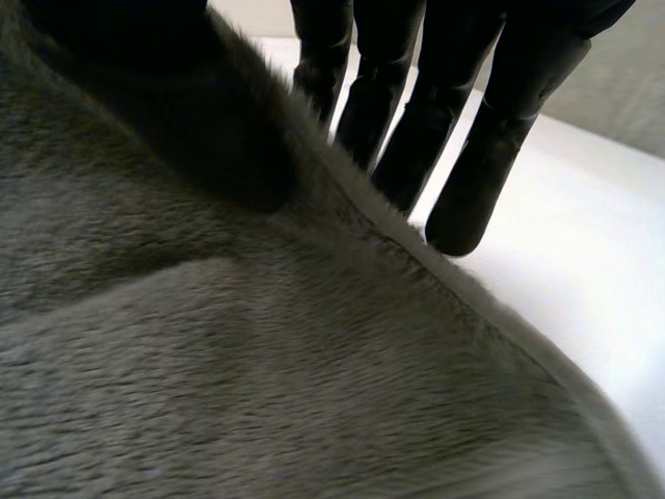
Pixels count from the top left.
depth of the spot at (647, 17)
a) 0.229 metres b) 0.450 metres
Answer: b
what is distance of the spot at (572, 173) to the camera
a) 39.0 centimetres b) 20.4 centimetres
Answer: a
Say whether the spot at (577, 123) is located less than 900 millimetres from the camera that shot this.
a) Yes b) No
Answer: a
